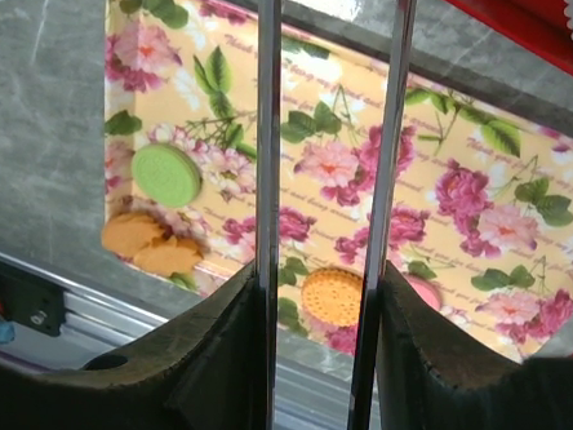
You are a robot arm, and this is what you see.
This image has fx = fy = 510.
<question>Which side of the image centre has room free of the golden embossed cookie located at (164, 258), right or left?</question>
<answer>Right.</answer>
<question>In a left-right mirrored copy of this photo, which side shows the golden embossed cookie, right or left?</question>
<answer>Right.</answer>
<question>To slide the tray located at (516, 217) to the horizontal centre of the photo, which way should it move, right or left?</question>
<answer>Left.</answer>
